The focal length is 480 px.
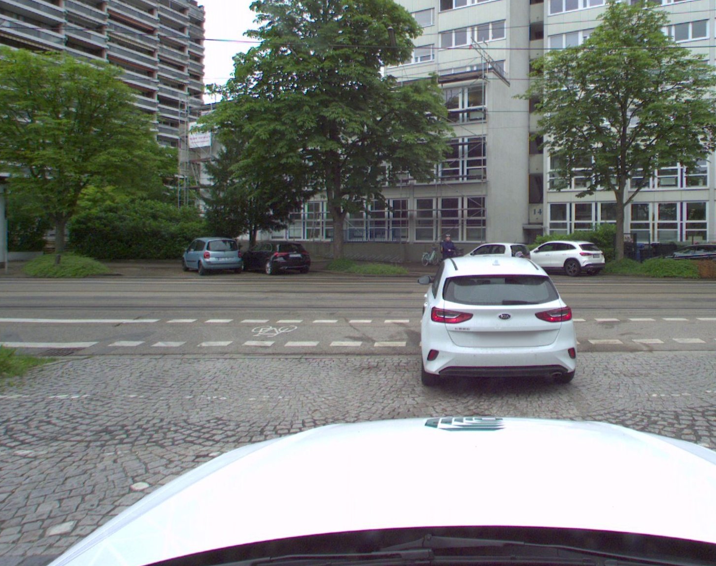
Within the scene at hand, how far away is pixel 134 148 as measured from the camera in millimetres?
24903

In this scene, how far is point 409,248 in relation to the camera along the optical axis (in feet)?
99.3

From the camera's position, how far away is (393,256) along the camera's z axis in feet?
99.6

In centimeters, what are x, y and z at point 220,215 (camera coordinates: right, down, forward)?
(-736, -387, 2865)

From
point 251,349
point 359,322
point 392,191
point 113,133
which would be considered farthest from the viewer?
point 392,191

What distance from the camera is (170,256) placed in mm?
29372

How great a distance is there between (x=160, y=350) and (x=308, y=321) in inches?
103

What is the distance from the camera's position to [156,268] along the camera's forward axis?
2655 centimetres

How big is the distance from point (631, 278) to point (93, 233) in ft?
92.5

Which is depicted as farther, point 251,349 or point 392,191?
point 392,191

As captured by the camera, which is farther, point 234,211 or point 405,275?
point 234,211

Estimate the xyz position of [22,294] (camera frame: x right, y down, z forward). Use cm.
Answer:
(-882, 20, 1530)

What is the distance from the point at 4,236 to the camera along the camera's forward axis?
26.0 meters

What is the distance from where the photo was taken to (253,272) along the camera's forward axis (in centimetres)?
2341

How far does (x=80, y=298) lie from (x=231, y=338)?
23.6 ft

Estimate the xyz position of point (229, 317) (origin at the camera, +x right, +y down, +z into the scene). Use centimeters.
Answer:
(-248, 65, 1063)

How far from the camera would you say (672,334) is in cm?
739

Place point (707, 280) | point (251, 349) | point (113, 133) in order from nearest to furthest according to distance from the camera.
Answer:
point (251, 349) → point (707, 280) → point (113, 133)

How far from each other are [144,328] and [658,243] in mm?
31433

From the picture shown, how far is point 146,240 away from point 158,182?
30824 mm

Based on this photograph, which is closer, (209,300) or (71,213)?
(209,300)

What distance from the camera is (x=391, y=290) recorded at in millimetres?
14572

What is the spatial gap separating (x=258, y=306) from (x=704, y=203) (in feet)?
105
